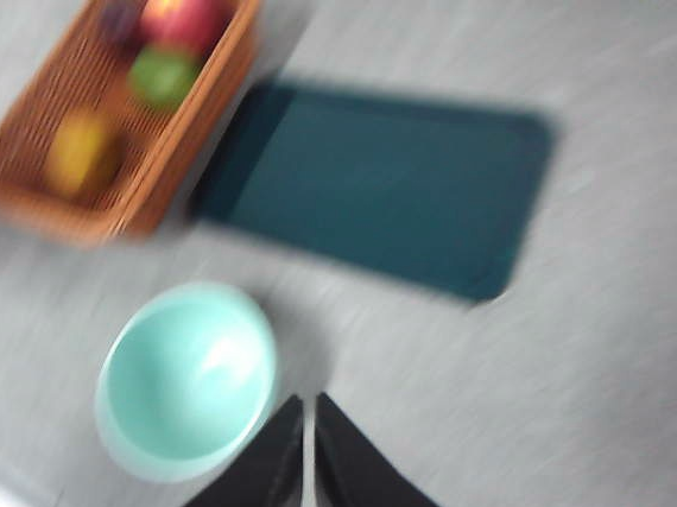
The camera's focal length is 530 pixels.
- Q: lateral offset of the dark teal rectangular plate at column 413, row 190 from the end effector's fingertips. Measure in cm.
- 8 centimetres right
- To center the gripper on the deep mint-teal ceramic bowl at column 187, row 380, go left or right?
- left
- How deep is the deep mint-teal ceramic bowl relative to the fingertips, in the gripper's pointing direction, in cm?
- approximately 24 centimetres
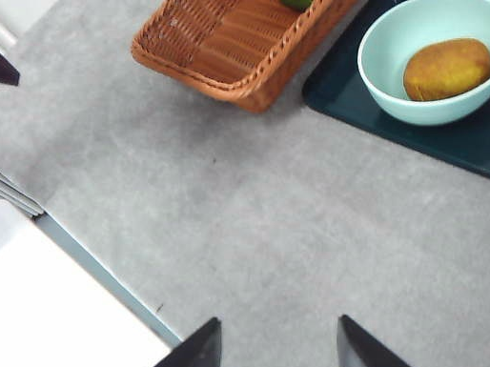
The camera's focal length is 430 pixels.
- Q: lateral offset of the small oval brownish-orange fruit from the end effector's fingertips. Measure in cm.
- 13 centimetres right
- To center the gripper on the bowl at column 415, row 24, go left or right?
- right
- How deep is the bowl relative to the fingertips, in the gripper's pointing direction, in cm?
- approximately 32 centimetres
